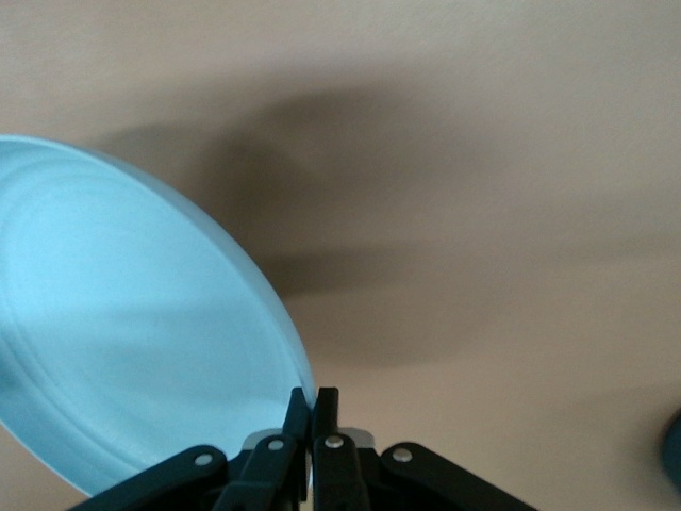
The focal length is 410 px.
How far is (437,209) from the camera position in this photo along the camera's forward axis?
0.840ft

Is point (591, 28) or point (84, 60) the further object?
point (84, 60)

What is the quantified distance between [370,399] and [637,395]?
205 millimetres

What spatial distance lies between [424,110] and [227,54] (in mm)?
112

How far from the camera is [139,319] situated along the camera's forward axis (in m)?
0.191

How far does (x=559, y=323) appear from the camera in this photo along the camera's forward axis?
0.288 m

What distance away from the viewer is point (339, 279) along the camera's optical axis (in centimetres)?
28.4

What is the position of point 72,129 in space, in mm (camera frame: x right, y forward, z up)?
(-165, 250, 78)

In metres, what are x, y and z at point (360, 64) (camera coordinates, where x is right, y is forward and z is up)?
(0.009, 0.221, 0.104)

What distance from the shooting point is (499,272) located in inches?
10.76

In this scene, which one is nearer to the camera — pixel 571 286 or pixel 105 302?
pixel 105 302

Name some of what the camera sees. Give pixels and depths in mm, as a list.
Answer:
- blue plate [127,341]: 198 mm

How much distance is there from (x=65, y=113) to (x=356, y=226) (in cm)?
18.9

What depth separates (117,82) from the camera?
235mm

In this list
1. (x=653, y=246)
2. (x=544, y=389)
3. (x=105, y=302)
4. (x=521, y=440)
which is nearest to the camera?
(x=105, y=302)

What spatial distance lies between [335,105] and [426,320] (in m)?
0.159

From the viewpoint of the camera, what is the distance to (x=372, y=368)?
1.045 feet

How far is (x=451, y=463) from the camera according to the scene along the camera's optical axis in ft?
0.345
